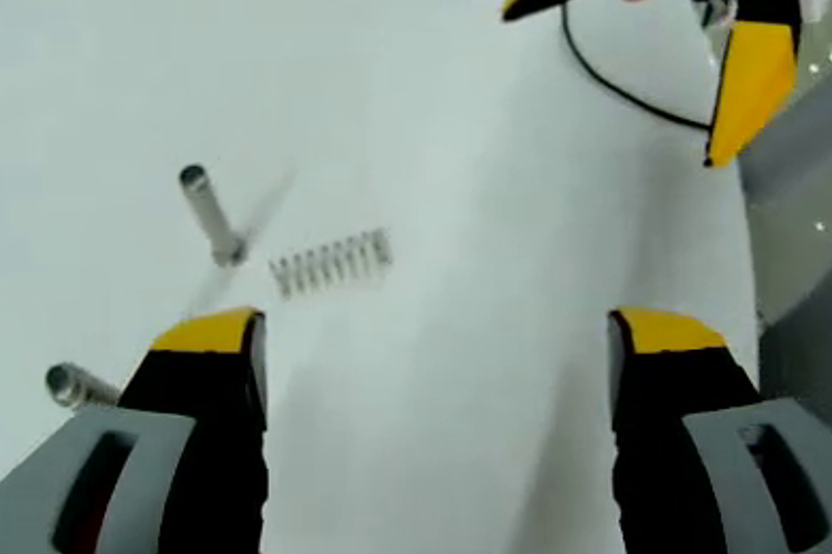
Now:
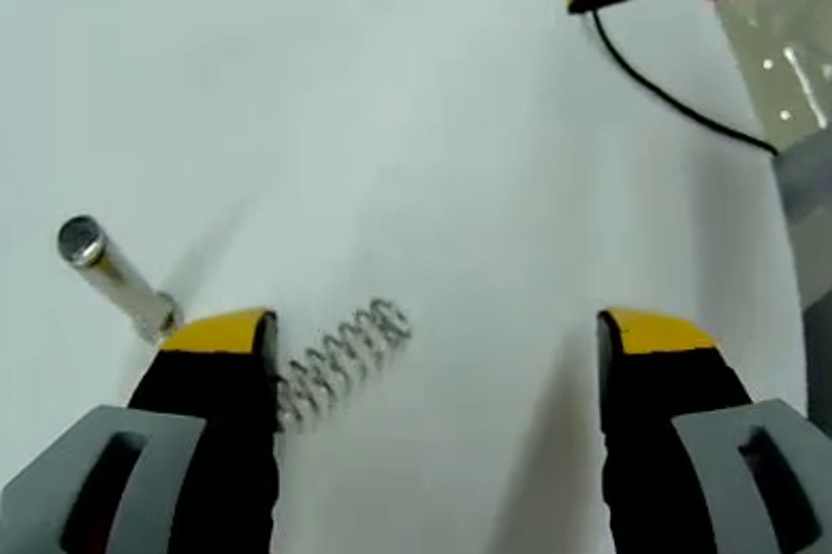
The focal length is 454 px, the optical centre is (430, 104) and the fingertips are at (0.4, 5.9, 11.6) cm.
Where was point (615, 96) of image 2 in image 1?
[584, 100]
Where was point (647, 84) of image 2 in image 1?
[612, 87]
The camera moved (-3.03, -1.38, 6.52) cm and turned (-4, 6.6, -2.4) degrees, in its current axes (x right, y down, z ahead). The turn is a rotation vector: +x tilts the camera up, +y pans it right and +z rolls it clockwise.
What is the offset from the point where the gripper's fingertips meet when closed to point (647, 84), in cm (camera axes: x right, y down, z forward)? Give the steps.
In image 1: (612, 87)
Lens distortion: large, but it has little effect on this depth
With the camera's turn undone = (612, 87) rotated by (4, -6.6, 2.4) degrees = (556, 63)
Parallax in x = 556 - 647 = -91 px
Pixels from centre = 556 - 430 = 126 px
Depth = (focal length × move right - pixels from centre × move ahead) / parallax = (454 × (-3.03) - 126 × 6.52) / (-91) = (-1375.62 - 821.52) / (-91) = -2197.14 / (-91) = 24.1 cm
Right of the camera ≈ 12.5 cm
Down from the camera ≈ -1.2 cm
Offset = (right, down, depth) - fingertips = (12.5, -1.2, 24.1) - (0.4, 5.9, 11.6) = (12.1, -7.1, 12.5) cm
Between the fingers? no
